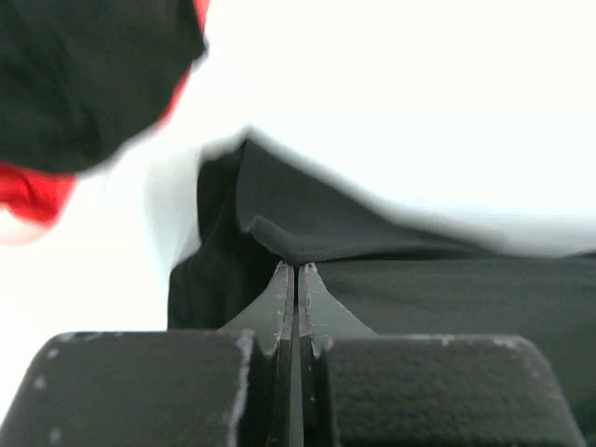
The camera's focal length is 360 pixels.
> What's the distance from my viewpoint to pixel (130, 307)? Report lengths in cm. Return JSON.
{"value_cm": 32}
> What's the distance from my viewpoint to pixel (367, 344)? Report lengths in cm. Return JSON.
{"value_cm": 3}
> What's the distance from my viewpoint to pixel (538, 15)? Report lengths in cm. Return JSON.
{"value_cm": 49}
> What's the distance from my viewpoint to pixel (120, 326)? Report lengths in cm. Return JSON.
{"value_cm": 32}
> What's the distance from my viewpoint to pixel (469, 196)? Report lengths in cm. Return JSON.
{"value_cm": 44}
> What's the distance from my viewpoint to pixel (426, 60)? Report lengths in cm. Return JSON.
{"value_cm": 43}
